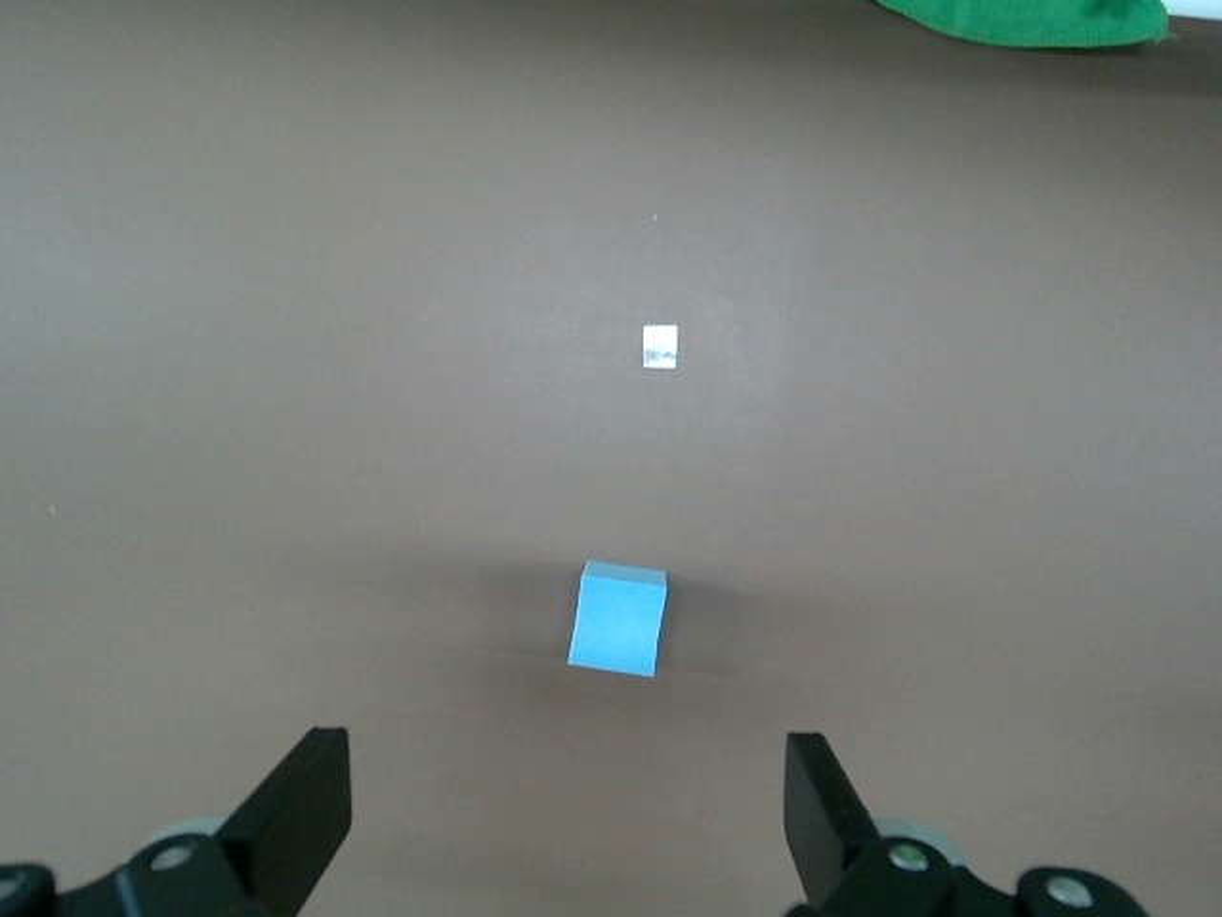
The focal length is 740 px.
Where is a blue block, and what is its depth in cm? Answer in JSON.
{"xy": [621, 600], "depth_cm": 49.6}
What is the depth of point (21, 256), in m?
0.537
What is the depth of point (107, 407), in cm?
54.6
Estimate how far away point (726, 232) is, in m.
0.522
